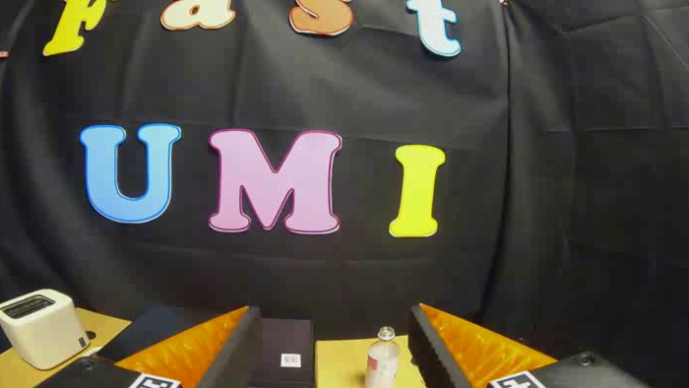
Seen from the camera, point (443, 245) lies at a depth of 0.973 metres.
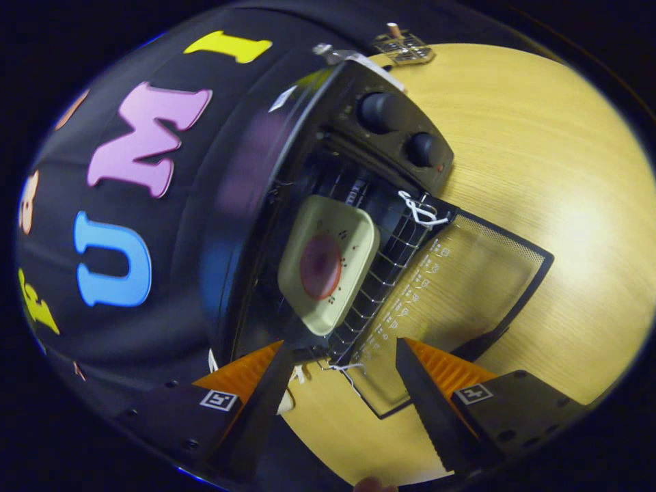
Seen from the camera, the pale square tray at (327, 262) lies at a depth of 0.258 metres.
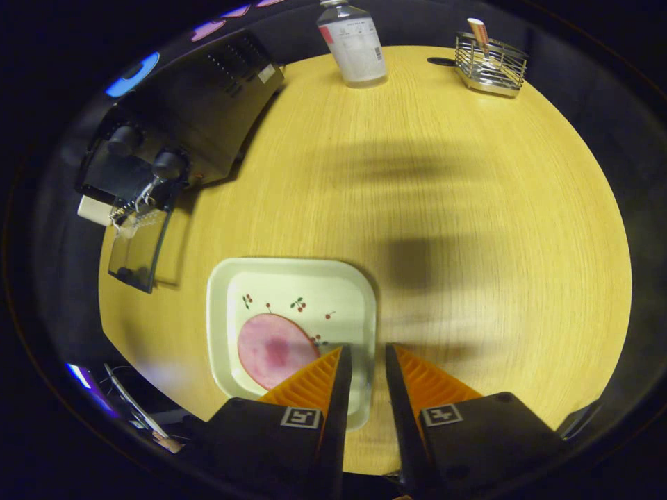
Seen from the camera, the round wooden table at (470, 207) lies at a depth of 0.148 metres.
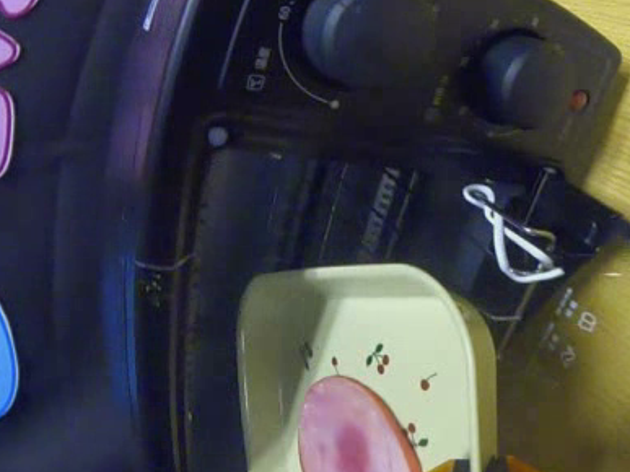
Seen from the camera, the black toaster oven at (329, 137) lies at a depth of 0.158 metres.
